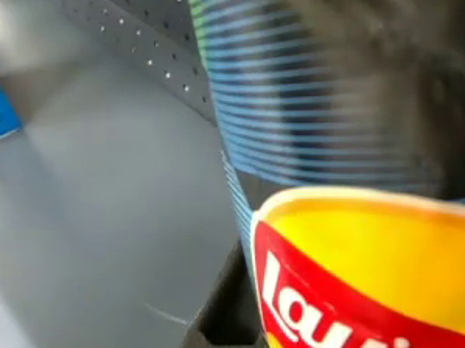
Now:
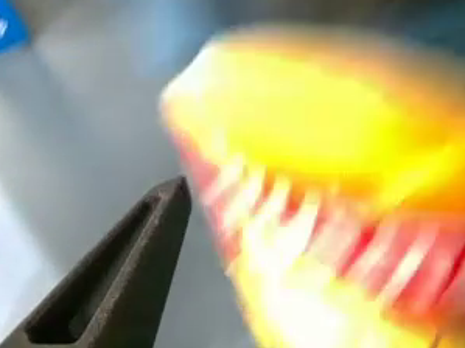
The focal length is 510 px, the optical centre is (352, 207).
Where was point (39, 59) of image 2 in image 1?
[29, 143]
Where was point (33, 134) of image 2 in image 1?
[19, 218]
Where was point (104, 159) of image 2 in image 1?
[87, 243]
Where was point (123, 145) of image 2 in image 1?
[105, 229]
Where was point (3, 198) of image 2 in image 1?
out of view
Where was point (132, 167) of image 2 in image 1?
[113, 250]
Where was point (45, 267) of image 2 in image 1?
out of view
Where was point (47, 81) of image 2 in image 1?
[35, 167]
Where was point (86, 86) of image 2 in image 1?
[72, 171]
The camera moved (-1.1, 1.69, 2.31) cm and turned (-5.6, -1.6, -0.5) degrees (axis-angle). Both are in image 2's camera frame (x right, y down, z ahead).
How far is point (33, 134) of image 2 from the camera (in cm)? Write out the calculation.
Match in image 1: (19, 218)
Lens distortion: small
Without the rotation = (19, 218) rotated by (5.6, 1.6, 0.5) degrees = (38, 166)
Disparity in y = 166 − 134 = 32 px
Pixels from centre = 166 − 207 = -41 px
Depth = (focal length × move down − pixels from centre × move ahead) / disparity = (510 × 1.69 − (-41) × 2.31) / 32 = (861.9 − (-94.71)) / 32 = 956.61 / 32 = 29.9 cm
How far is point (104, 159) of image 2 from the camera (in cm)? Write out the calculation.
Match in image 1: (87, 243)
Lens distortion: small
Without the rotation = (87, 243) rotated by (5.6, 1.6, 0.5) degrees = (105, 191)
Disparity in y = 191 − 159 = 32 px
Pixels from centre = 191 − 207 = -16 px
Depth = (focal length × move down − pixels from centre × move ahead) / disparity = (510 × 1.69 − (-16) × 2.31) / 32 = (861.9 − (-36.96)) / 32 = 898.86 / 32 = 28.1 cm
